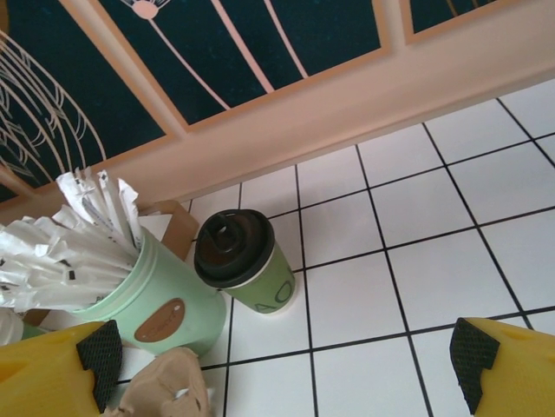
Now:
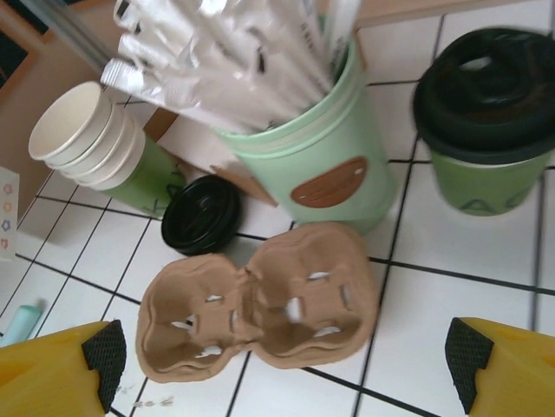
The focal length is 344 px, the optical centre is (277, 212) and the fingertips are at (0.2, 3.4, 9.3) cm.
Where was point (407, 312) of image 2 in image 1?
[242, 397]
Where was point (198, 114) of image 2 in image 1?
[49, 306]
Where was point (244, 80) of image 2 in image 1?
[64, 285]
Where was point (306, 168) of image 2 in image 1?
[136, 317]
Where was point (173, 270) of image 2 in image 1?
out of view
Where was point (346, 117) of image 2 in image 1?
[151, 278]
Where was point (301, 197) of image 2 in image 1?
[143, 337]
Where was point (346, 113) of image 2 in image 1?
[150, 275]
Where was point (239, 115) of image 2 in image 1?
[75, 300]
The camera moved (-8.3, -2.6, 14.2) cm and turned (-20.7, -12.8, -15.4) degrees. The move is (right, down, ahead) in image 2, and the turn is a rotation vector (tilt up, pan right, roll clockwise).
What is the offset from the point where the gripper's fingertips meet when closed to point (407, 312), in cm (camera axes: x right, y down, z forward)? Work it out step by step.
Match in image 1: (242, 397)
Lens distortion: small
Without the rotation = (242, 397) rotated by (20.7, 12.8, 15.4) degrees = (292, 254)
Disparity in x = 292 − 407 = -115 px
Pixels from centre = 292 − 277 = 15 px
Depth = (focal length × move right − pixels from centre × move ahead) / disparity = (344 × (-8.3) − 15 × 14.2) / (-115) = (-2855.2 − 213) / (-115) = -3068.2 / (-115) = 26.7 cm
Right of the camera = (x − centre x) × depth / focal length = (407 − 277) × 26.7 / 344 = 10.1 cm
Down from the camera = (y − centre y) × depth / focal length = (312 − 212) × 26.7 / 344 = 7.8 cm
From the fingertips = (right, down, depth) − fingertips = (10.1, 7.8, 26.7) − (0.2, 3.4, 9.3) = (9.9, 4.4, 17.4) cm
Is that point where the fingertips would close? no
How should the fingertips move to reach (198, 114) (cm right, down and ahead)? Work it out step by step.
Match in image 1: (49, 306)
Lens distortion: too large to triangulate
Depth ≈ 16.3 cm
Right of the camera = (x − centre x) × depth / focal length = (198 − 277) × 16.3 / 344 = -3.7 cm
Down from the camera = (y − centre y) × depth / focal length = (114 − 212) × 16.3 / 344 = -4.6 cm
From the fingertips = (right, down, depth) − fingertips = (-3.7, -4.6, 16.3) − (0.2, 3.4, 9.3) = (-3.9, -8.0, 7.0) cm
Is that point where the fingertips would close? no
